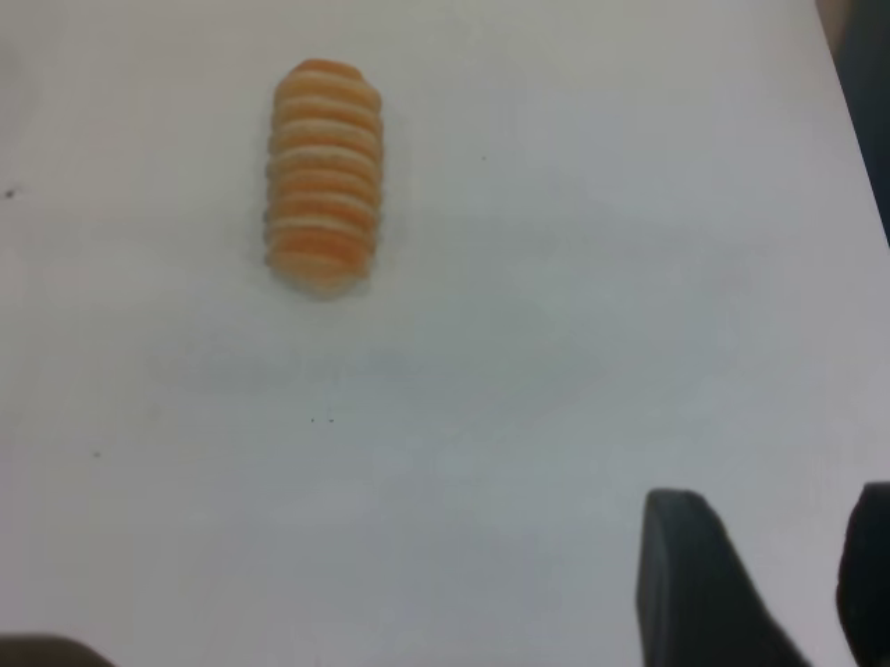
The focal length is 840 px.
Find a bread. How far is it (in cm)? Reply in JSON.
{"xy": [326, 142], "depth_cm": 46.9}
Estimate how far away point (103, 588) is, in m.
0.40
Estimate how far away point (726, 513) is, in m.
0.43
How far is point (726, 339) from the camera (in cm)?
47.2
